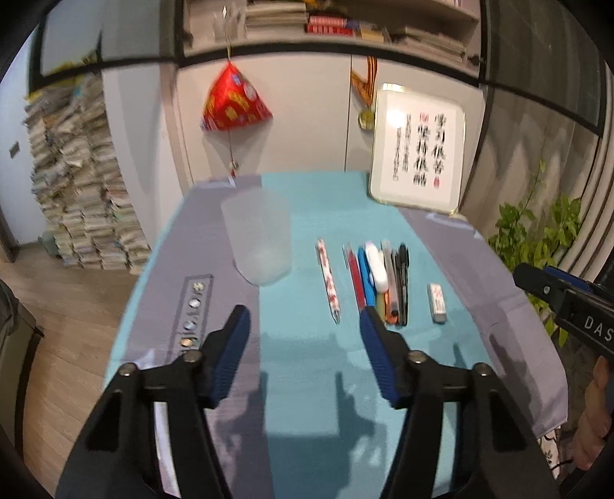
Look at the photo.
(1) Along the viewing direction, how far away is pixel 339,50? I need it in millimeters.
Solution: 488 mm.
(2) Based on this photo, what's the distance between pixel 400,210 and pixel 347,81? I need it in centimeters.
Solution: 43.5 cm.
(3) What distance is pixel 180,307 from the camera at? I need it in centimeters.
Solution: 24.7 cm.
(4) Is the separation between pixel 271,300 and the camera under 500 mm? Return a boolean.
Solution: True
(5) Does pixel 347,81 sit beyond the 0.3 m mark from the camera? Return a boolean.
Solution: True
